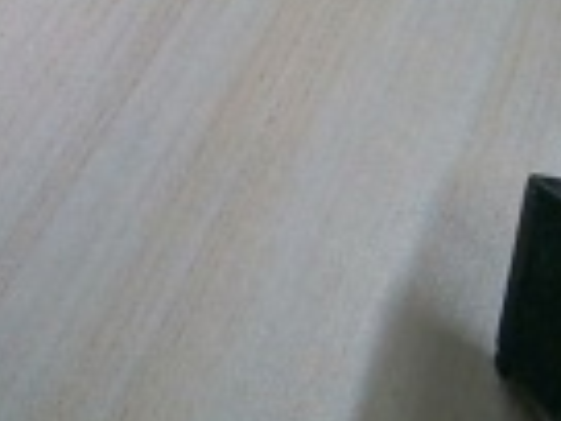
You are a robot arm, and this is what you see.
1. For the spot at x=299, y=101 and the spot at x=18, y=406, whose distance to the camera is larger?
The spot at x=299, y=101.
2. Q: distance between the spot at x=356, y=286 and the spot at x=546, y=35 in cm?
~4.9 centimeters.
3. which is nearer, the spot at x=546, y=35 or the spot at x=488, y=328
The spot at x=488, y=328.
